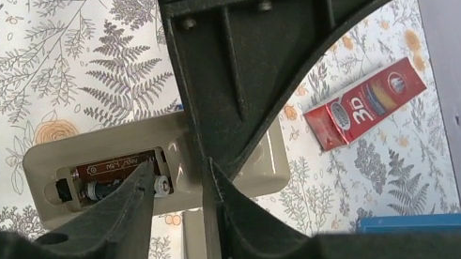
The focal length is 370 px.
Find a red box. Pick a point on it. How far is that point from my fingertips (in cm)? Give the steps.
Where the fingertips would meet: at (178, 169), depth ≈ 14.9 cm
Red box: at (345, 117), depth ≈ 44.2 cm
Forward = object depth − fingertip depth = 44.2 − 14.9 = 29.3 cm
Right of the fingertips ≈ 19.8 cm
Down from the fingertips ≈ -2.5 cm
Straight-line distance = √(forward² + right² + down²) = √(29.3² + 19.8² + (-2.5)²) = 35.5 cm
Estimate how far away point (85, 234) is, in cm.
7.7
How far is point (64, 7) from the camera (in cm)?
36.7
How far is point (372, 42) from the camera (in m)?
0.565
